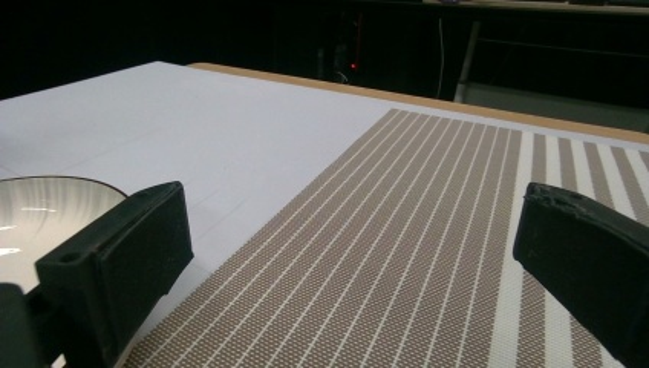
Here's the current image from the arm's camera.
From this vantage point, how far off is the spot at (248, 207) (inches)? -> 10.0 in
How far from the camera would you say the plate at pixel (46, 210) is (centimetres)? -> 20.3 cm
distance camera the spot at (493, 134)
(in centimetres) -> 35.5 cm
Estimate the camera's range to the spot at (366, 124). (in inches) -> 15.0 in
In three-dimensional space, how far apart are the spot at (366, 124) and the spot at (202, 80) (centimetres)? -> 29.9 cm
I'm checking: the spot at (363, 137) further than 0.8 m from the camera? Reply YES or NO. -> NO
